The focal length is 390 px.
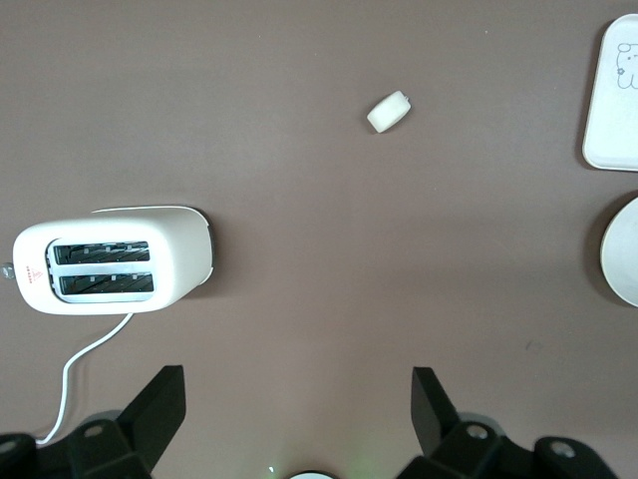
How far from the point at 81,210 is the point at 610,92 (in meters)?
0.872

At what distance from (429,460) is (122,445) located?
0.269 ft

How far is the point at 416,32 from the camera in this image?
0.587m

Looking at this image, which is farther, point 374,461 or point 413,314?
point 374,461

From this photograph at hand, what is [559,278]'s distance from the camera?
2.106 ft

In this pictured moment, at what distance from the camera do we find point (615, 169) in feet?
1.991

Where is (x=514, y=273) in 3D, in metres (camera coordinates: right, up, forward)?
(0.323, -0.050, 0.643)

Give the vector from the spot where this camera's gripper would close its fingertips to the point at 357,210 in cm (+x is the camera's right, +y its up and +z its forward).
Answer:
(6.8, 11.8, 47.1)

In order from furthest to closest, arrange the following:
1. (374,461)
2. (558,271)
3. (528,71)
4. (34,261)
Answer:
(374,461), (558,271), (528,71), (34,261)

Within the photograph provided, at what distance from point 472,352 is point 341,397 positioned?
0.243 meters

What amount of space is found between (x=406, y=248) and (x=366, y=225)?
7.8 cm

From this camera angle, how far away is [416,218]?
63.4cm

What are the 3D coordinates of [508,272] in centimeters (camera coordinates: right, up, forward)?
(31.2, -4.9, 64.3)

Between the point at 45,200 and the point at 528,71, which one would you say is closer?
the point at 528,71

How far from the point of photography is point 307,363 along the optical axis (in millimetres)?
684

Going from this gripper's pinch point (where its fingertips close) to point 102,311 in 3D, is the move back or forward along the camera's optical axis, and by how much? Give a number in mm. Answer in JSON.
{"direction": "forward", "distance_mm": 370}

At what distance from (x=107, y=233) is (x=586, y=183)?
0.719 metres

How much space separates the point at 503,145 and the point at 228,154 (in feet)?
1.447

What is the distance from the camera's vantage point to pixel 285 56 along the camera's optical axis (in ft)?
1.968

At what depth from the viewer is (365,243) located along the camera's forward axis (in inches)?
25.38

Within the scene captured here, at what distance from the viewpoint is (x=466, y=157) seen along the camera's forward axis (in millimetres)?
615

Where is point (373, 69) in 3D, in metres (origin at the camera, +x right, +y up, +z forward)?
(0.080, 0.271, 0.598)

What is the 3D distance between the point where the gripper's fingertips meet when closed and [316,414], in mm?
590

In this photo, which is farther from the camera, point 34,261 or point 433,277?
point 433,277

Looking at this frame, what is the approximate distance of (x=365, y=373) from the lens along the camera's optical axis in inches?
26.88

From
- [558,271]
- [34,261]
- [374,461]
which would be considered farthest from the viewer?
[374,461]

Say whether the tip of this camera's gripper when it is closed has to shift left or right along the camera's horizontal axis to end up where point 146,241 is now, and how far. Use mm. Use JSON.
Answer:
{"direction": "left", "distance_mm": 219}
